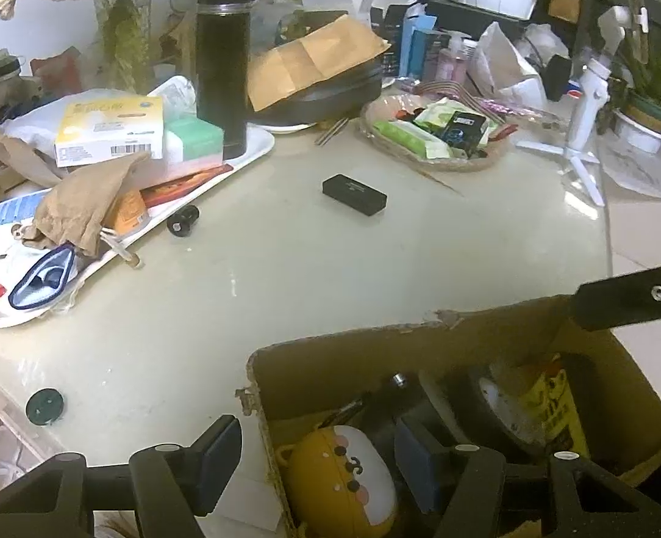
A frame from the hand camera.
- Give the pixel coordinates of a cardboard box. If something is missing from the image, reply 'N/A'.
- (384, 343)
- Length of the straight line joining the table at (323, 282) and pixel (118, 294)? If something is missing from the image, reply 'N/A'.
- Roughly 18.2 centimetres
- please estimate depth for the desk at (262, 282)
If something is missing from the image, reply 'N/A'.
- Roughly 39.3 centimetres
